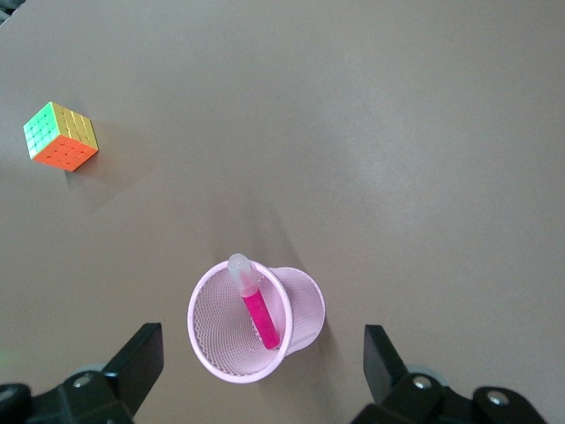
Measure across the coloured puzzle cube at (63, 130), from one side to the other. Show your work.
Real size ≈ 8.0 cm
Opposite edges: (49, 164), (72, 112)
Size in pixels = √((72 - 49)² + (164 - 112)²) = 57 px
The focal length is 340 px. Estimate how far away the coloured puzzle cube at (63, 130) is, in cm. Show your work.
Depth = focal length · real size / size in pixels = 340 · 8.0 / 57 = 47.7 cm
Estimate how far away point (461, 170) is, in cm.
30.0
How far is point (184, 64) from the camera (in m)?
0.449
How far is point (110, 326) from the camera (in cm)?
42.7
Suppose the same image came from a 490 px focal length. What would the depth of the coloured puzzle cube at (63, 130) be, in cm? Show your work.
Depth = focal length · real size / size in pixels = 490 · 8.0 / 57 = 68.8 cm
